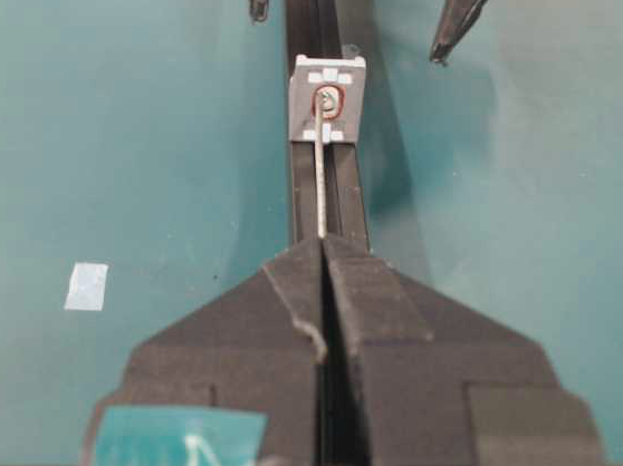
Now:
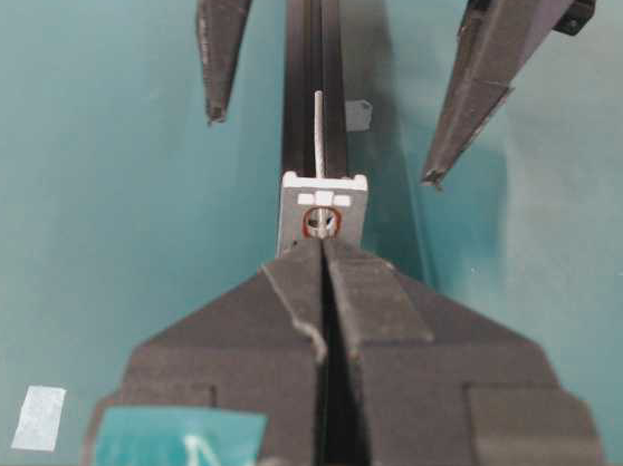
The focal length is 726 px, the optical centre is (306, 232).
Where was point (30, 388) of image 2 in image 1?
[76, 264]
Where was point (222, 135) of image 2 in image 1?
[231, 69]
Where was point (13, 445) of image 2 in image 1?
[66, 306]
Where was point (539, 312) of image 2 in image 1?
[516, 203]
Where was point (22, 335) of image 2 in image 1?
[66, 224]
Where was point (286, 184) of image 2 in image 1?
[298, 63]
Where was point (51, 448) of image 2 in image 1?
[99, 308]
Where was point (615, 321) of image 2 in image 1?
[583, 209]
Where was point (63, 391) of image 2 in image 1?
[105, 267]
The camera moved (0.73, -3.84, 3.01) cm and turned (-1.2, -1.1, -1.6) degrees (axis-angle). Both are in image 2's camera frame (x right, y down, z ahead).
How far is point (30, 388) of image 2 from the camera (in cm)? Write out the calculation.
Same point in image 1: (76, 264)
Lens distortion: small
With the camera's turn undone = (76, 264) rotated by (1.2, 1.1, 1.6) degrees = (91, 242)
Shift in y = 242 - 388 = -146 px
Pixels from centre = 242 - 232 = 10 px
Depth = (focal length * move down - pixels from centre * move ahead) / shift = (726 * (-3.84) - 10 * 3.01) / (-146) = (-2787.84 - 30.1) / (-146) = -2817.94 / (-146) = 19.3 cm
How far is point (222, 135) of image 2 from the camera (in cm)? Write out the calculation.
Same point in image 1: (231, 69)
Lens distortion: small
With the camera's turn undone = (231, 69) rotated by (1.2, 1.1, 1.6) degrees = (250, 51)
Shift in y = 51 - 135 = -84 px
Pixels from centre = 51 - 232 = -181 px
Depth = (focal length * move down - pixels from centre * move ahead) / shift = (726 * (-3.84) - (-181) * 3.01) / (-84) = (-2787.84 - (-544.81)) / (-84) = -2243.03 / (-84) = 26.7 cm
